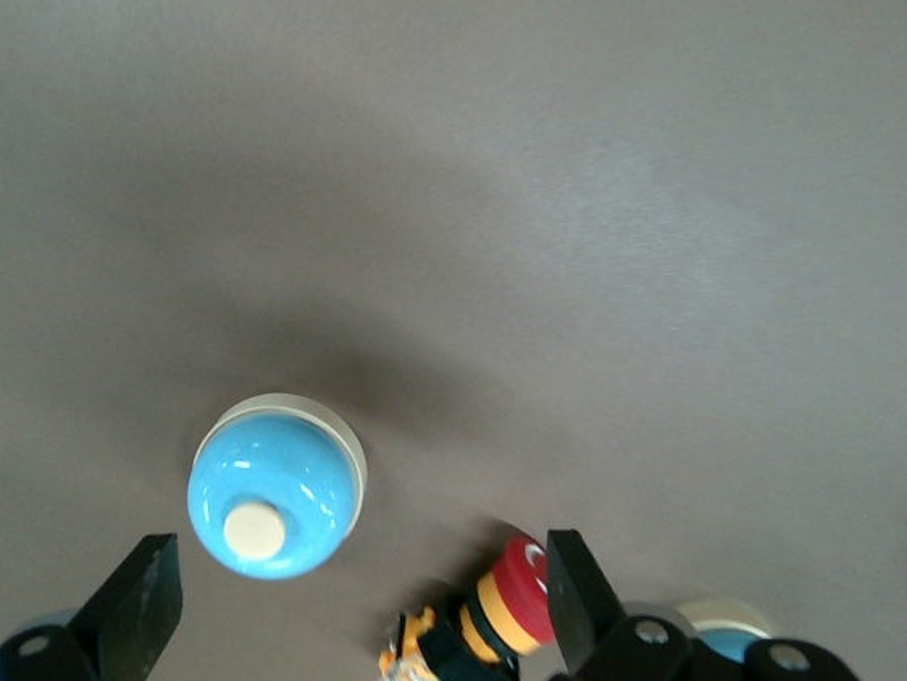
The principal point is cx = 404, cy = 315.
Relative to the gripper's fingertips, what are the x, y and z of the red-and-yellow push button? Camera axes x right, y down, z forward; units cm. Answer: (4.6, 4.3, 5.1)
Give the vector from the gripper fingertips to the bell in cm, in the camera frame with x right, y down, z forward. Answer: (-3.0, -0.4, 3.8)
